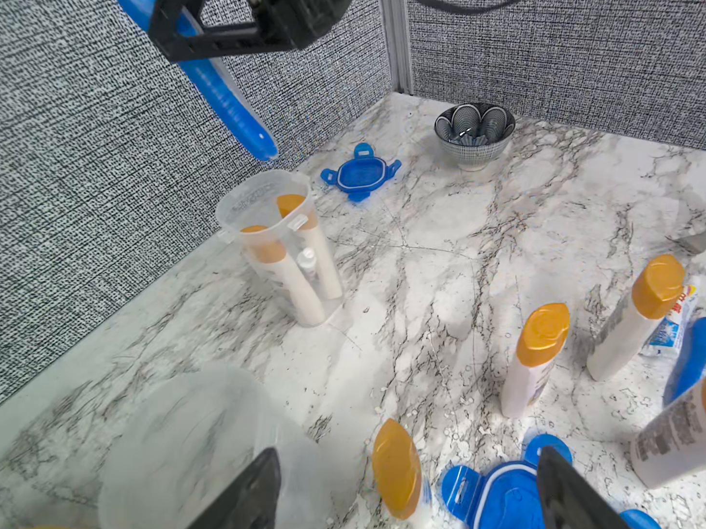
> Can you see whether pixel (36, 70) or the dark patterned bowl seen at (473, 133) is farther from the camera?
dark patterned bowl seen at (473, 133)
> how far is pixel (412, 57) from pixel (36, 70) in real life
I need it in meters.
0.590
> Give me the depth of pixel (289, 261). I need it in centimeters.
28.8
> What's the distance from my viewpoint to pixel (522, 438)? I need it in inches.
9.6
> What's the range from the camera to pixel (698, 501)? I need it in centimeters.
19.0
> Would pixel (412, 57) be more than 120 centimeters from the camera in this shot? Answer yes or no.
No
